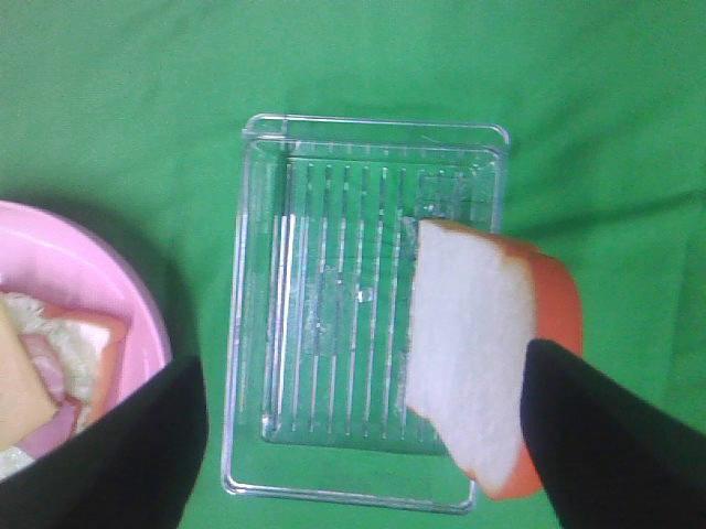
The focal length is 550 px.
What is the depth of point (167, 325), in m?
0.34
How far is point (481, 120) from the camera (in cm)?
31.6
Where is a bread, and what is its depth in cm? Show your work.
Position in the image: (489, 294)
Edge pixels: (479, 484), (505, 238)
Size in the image = sqrt((505 - 479)^2 + (484 - 238)^2) = 247 px
Real size: about 9.9 cm
Depth = focal length * real size / size in the image = 550 * 9.9 / 247 = 22.0 cm
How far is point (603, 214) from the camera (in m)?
0.32
